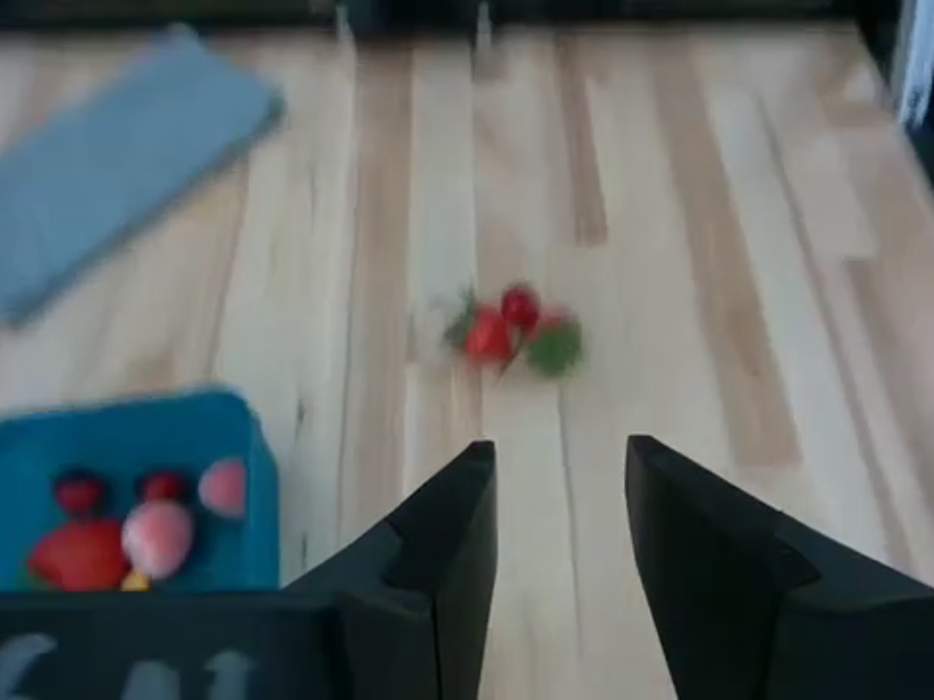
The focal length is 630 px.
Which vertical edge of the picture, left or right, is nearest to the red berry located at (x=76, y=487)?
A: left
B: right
A
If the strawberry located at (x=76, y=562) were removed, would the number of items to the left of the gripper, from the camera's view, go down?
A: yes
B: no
A
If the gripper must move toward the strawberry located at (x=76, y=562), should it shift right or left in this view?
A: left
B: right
A
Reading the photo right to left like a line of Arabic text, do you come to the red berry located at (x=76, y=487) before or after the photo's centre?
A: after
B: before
A
